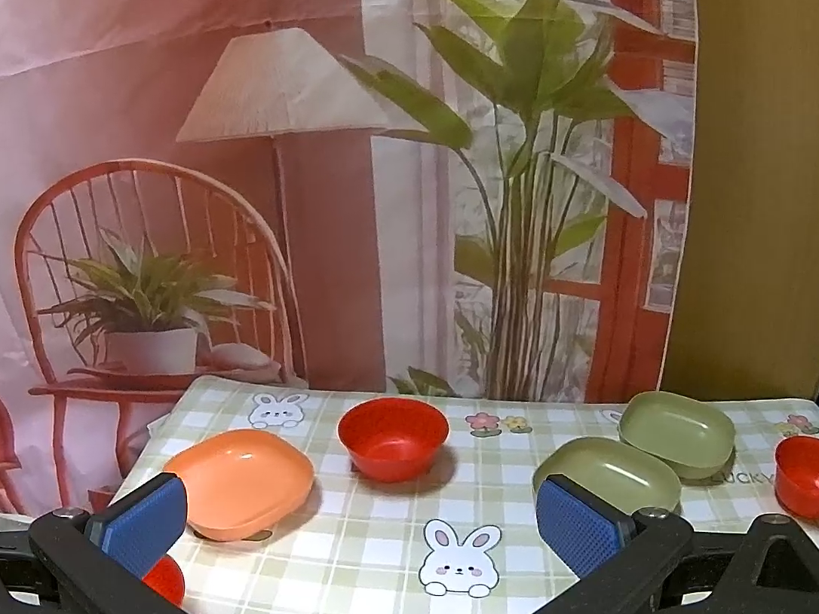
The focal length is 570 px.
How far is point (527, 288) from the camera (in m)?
0.693
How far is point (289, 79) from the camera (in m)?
0.579
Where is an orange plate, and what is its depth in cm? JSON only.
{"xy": [246, 478], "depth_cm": 59.7}
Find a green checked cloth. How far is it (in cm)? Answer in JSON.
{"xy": [338, 569], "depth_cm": 49.2}
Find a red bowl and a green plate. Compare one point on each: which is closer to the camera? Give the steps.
Red bowl: at (393, 441), depth ~ 64.4 cm
Green plate: at (627, 478), depth ~ 55.1 cm
Depths: 55.1 < 64.4
Answer: green plate
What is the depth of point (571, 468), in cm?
57.0
